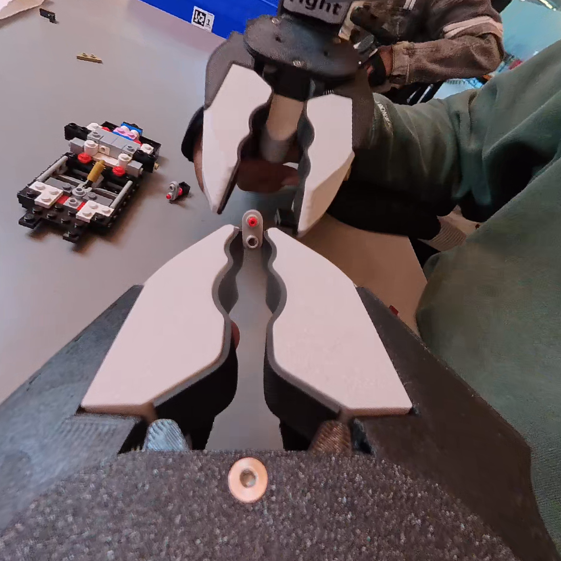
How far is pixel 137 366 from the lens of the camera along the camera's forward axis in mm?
69

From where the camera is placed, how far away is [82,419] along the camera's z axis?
59 millimetres

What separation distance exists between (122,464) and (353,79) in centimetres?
21.9

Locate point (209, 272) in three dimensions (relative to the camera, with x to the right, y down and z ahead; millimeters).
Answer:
(-22, -3, 98)

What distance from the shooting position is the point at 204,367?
0.070m

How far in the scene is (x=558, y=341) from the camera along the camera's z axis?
20.4 centimetres

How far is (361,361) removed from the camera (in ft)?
0.249

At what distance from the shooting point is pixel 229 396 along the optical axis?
0.077 metres

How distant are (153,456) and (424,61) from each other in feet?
3.399

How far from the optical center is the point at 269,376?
2.92 inches

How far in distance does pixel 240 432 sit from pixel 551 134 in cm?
32.4

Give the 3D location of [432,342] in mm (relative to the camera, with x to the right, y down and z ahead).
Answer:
(113, 46, 264)

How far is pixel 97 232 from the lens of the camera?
197 millimetres

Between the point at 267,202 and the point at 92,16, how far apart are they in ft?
1.233

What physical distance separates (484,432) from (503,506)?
0.039 feet

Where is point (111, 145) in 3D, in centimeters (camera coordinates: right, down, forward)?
(-12.3, -9.7, 21.7)

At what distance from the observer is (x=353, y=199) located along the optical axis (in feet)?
1.077
